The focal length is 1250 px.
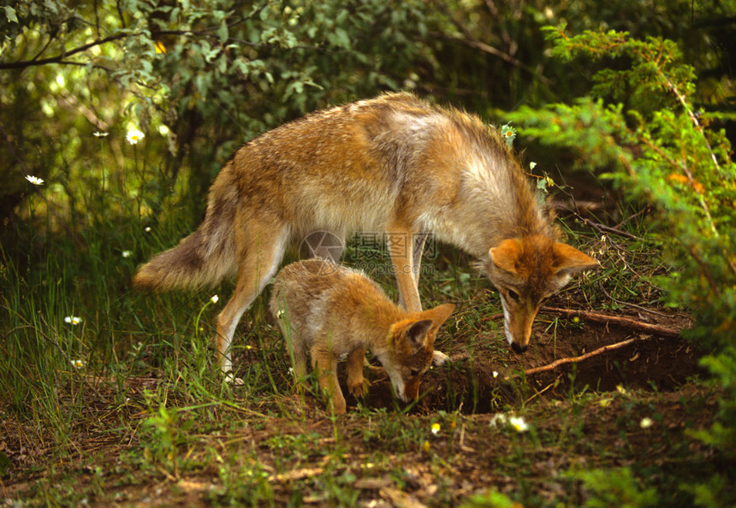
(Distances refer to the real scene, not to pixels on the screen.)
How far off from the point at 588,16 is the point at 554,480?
479 inches

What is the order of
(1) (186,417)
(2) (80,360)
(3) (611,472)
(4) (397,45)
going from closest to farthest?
1. (3) (611,472)
2. (1) (186,417)
3. (2) (80,360)
4. (4) (397,45)

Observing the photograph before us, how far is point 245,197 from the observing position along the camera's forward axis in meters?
10.6

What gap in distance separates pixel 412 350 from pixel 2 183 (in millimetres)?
6098

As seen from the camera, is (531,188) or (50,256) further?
(50,256)

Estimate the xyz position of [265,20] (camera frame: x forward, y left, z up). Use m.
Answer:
(12.13, 0.99, 2.27)

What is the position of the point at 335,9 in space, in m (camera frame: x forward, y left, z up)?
(13.23, 0.34, 2.58)

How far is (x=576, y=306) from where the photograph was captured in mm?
9977

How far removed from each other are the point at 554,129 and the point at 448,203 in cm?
455

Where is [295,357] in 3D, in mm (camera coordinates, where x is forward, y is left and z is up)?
(9312, 538, -773)

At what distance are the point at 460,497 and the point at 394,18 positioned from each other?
8.98 metres

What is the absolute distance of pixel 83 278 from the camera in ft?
38.8

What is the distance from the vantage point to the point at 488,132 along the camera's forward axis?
1034cm

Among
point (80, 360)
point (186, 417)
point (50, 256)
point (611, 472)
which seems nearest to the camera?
point (611, 472)

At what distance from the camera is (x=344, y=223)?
35.9 feet

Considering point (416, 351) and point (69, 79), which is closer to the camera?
point (416, 351)

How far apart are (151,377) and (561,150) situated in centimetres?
807

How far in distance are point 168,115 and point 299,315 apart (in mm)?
3601

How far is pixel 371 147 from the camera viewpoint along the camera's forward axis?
413 inches

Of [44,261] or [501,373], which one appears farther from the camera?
[44,261]

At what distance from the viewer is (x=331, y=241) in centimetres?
1173

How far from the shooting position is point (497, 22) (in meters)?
18.6

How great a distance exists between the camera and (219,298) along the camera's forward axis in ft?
37.4
